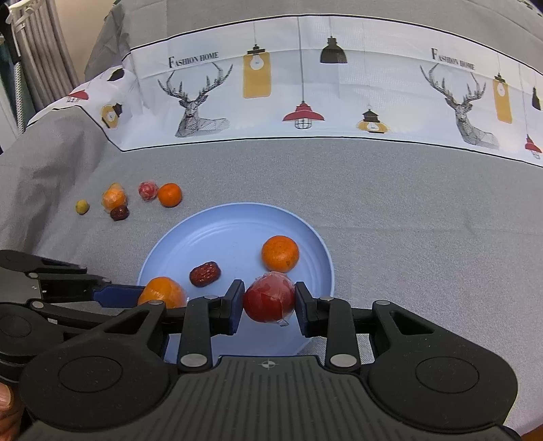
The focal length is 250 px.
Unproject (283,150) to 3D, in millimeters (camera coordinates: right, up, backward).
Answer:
(24, 132, -420)

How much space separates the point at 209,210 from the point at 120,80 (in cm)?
52.4

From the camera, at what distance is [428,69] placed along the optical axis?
1.312 ft

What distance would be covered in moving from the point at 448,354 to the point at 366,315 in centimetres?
4.0

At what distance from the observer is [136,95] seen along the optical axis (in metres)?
0.537

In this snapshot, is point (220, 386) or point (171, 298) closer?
point (220, 386)

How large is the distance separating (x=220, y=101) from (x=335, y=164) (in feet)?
1.012

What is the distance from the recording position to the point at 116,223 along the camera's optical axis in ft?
1.144

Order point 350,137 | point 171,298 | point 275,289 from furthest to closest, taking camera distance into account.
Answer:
point 350,137 > point 171,298 > point 275,289

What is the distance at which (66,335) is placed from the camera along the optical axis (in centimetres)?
8.3

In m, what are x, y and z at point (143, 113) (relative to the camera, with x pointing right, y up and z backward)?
(-0.329, 0.300, -0.560)

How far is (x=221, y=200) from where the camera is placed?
13.90 inches

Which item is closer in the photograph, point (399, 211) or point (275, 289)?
point (275, 289)

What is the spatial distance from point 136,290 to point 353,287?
0.200 m

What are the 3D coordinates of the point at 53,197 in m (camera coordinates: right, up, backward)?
(-0.413, 0.058, -0.355)

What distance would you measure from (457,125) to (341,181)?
34.9cm

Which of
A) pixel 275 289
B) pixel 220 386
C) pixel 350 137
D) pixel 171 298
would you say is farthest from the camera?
pixel 350 137

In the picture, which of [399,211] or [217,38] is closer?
[399,211]

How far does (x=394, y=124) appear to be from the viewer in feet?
1.427

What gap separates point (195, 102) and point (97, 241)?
38.1cm

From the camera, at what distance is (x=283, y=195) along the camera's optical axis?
345 millimetres

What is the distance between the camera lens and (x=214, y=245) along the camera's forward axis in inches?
11.54

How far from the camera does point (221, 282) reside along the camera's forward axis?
261 mm
